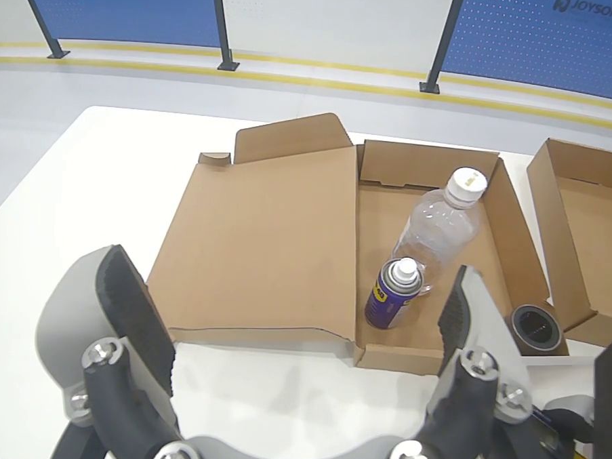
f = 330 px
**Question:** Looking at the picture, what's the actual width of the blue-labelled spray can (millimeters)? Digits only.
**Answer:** 39

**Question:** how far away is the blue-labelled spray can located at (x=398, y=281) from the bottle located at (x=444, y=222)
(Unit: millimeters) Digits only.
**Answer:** 73

